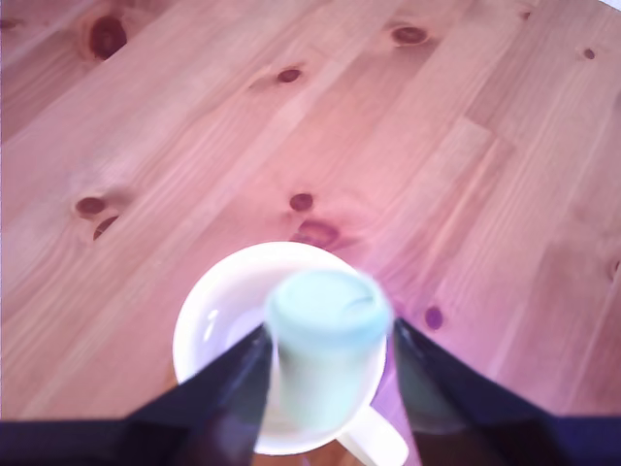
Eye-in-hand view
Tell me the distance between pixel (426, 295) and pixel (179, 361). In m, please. 0.157
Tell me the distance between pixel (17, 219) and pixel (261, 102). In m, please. 0.169
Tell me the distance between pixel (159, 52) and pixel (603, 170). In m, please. 0.330
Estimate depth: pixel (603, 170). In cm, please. 31.6
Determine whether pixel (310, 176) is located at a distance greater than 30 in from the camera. No
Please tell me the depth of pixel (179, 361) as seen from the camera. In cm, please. 16.4
